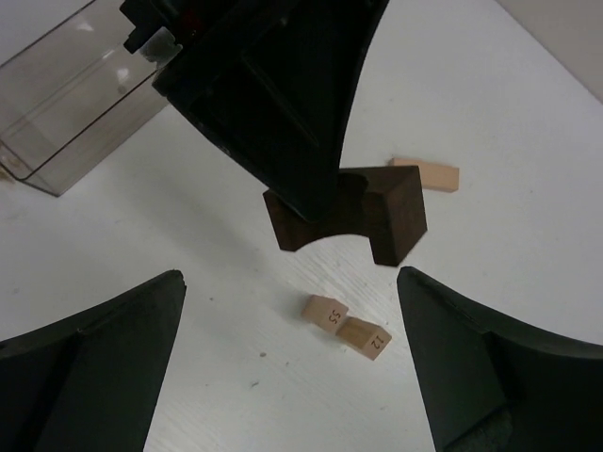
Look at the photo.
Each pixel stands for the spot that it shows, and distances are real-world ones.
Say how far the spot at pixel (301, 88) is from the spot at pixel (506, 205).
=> approximately 370 mm
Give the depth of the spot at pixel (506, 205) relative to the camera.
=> approximately 414 mm
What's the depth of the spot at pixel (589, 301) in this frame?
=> approximately 417 mm
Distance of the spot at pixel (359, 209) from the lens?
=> approximately 157 mm
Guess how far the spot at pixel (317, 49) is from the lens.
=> approximately 118 mm
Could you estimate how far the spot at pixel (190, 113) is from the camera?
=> approximately 107 mm
